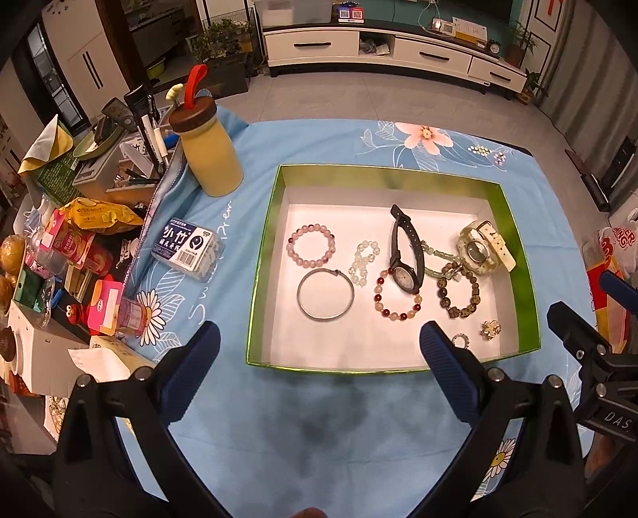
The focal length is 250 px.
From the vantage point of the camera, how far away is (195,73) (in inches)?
8.15

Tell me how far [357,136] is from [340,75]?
140.6 cm

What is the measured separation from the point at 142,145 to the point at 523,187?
2.170 ft

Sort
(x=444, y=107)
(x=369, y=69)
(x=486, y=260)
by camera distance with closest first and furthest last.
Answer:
(x=486, y=260) < (x=444, y=107) < (x=369, y=69)

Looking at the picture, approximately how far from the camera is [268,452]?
7.43 inches

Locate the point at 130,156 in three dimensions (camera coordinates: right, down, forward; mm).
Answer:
(-283, -145, 267)

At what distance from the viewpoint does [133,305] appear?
0.24m

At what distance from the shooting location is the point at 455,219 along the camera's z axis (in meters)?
0.30

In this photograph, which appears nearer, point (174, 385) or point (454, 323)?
point (174, 385)

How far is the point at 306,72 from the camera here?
1384mm

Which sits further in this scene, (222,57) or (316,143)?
(222,57)

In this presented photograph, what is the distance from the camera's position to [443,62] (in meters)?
1.17

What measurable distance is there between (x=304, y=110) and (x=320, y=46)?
1.846ft

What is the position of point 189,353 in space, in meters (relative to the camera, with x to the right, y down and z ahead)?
(-0.049, 0.039, 0.079)

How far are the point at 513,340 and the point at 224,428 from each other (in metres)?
0.33

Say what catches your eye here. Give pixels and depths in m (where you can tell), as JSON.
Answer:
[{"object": "silver bangle", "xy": [326, 294]}, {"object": "green box", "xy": [518, 247], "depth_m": 0.205}]

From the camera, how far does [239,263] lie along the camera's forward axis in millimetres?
284

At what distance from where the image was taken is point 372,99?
1.21 meters
